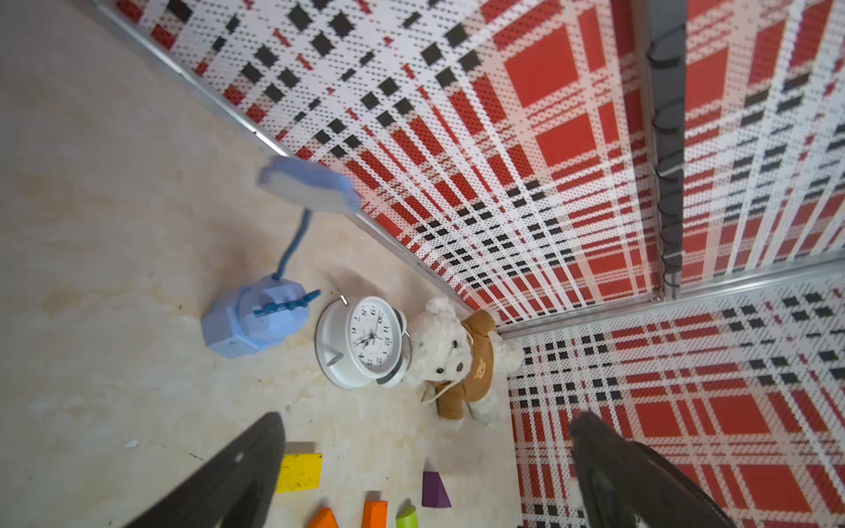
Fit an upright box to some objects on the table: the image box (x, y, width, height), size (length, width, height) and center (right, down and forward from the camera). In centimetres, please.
white alarm clock: [315, 296, 95, 93], [11.6, 10.6, 5.4], [-8.3, 9.9, 40.4] cm

